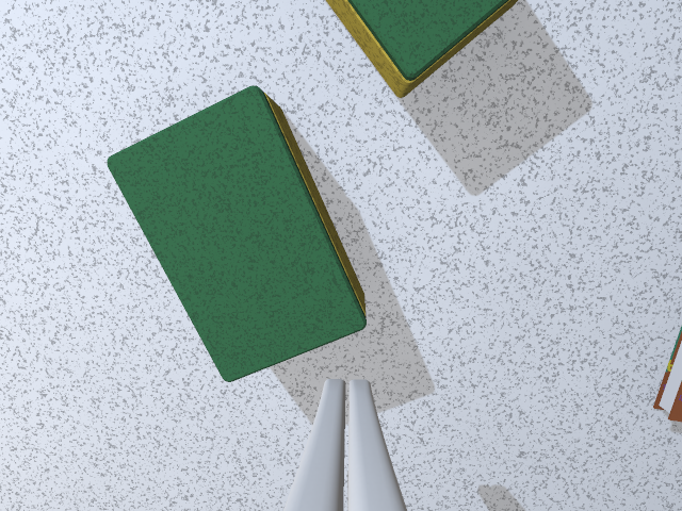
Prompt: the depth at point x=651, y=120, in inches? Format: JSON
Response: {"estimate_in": 6.2}

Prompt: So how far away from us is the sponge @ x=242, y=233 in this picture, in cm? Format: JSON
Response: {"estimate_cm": 13.7}

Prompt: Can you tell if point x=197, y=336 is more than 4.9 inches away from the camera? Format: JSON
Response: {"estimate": true}

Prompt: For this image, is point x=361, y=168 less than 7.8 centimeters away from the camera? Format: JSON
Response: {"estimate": false}

